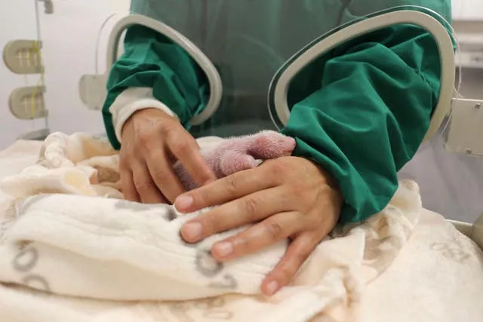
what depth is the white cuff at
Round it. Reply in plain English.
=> The picture puts the white cuff at a depth of 37 inches.
